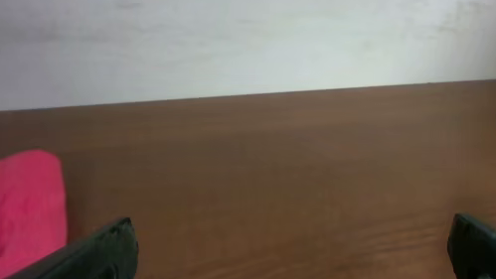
[request] distance gripper fingertips→the cloth at (21, 212)? No need to be exact.
[reply] I'd put it at 12 inches.
